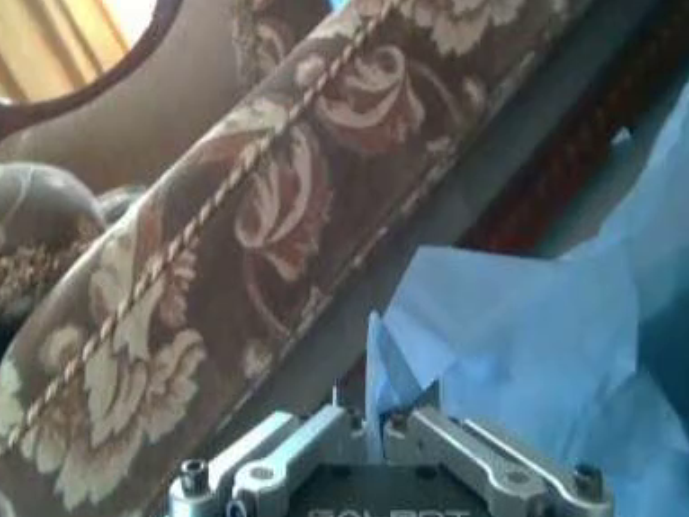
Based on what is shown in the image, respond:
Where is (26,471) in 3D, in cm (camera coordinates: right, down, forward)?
(-33.5, 16.7, 62.5)

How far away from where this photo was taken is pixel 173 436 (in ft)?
2.17

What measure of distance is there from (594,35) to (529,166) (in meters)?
0.23

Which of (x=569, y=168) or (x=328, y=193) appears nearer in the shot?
(x=328, y=193)

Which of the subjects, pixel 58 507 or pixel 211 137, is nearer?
pixel 58 507

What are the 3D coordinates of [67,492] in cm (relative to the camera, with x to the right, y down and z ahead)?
(-29.3, 18.4, 62.9)

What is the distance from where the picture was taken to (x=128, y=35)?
199.7cm

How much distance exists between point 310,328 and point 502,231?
0.33 m

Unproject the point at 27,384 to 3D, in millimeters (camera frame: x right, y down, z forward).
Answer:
(-344, 102, 640)

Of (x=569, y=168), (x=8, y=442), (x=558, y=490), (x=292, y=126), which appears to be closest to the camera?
(x=558, y=490)

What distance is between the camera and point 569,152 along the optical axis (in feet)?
3.17

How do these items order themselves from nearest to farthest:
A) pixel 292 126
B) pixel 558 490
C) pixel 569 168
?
pixel 558 490 < pixel 292 126 < pixel 569 168

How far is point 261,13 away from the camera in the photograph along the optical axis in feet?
4.43

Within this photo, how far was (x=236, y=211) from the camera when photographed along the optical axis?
2.289ft

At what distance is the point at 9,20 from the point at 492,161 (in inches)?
68.35

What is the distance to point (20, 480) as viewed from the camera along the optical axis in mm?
625

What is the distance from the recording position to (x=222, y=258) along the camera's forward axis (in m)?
0.69

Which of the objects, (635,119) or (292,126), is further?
(635,119)

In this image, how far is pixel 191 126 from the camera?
1.50m

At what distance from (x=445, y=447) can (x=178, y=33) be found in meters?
1.61

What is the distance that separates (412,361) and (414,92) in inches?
24.04

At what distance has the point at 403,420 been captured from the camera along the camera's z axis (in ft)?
0.55

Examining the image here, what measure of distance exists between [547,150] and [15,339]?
0.80 m
